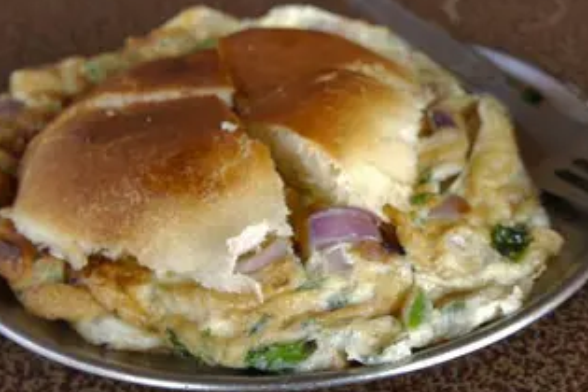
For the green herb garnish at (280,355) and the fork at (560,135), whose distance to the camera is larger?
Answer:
fork
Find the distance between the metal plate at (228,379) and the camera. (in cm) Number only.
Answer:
34.4
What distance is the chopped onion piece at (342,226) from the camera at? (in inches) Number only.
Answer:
14.8
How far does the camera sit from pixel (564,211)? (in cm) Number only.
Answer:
40.2
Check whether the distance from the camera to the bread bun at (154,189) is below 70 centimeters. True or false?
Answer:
True.
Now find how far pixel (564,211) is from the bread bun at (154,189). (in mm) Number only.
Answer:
102
